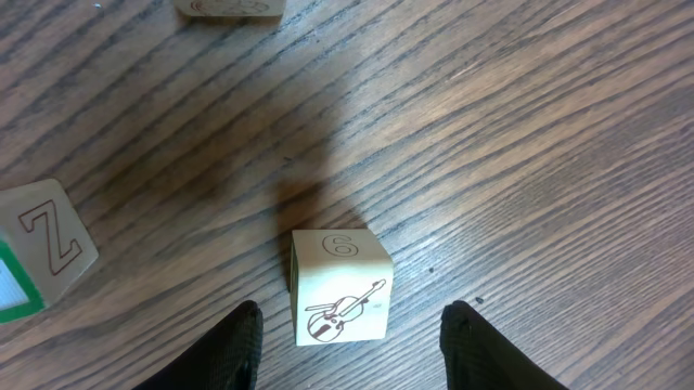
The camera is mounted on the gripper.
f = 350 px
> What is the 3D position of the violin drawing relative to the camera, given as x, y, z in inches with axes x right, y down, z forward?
(-0.1, 1.5, 4.4)
